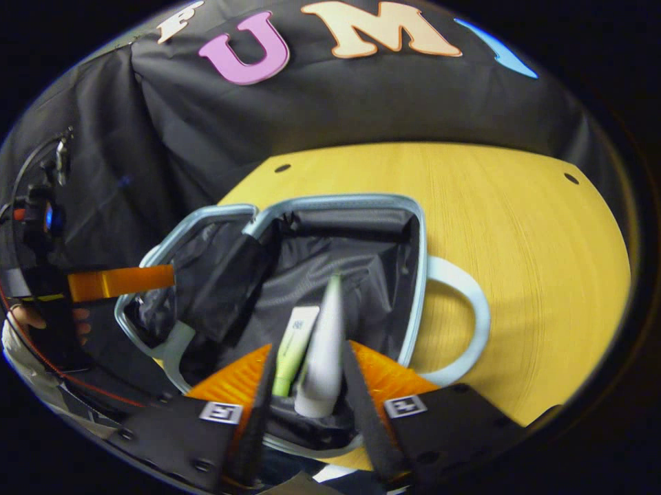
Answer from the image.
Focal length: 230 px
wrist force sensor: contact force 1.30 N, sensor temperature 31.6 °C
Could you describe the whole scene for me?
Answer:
Through a wide fisheye view, a gripper works over an open case with a black lining and pale blue edges, which sits on a yellow wood-grain table and holds two tubes. Another device with an orange finger reaches in from the left, with part of a hand visible near it. Black fabric hangs behind the table, decorated with large colourful letters.
How far is the spot at pixel (419,146) from me, looking through this camera? Use a full sentence.
Answer:
The camera's distance to the spot at pixel (419,146) comes out to 536 mm.
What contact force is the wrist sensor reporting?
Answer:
The wrist sensor reports a contact force of 1.30 N.
The spot at pixel (291,116) nearer to the lens than the spot at pixel (331,201)?
Answer:
No
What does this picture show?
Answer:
A gripper with orange and black fingers reaches into an open black-lined case with light blue trim, where two tube-like items lie.
How far is the white handle near (470,323) from where the picture was taken? Use a full sentence.
Answer:
The camera is separated from the white handle near (470,323) by 205 mm.
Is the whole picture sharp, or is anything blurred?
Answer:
Some of it is blurred, especially the pale tube held between the gripper's fingers.
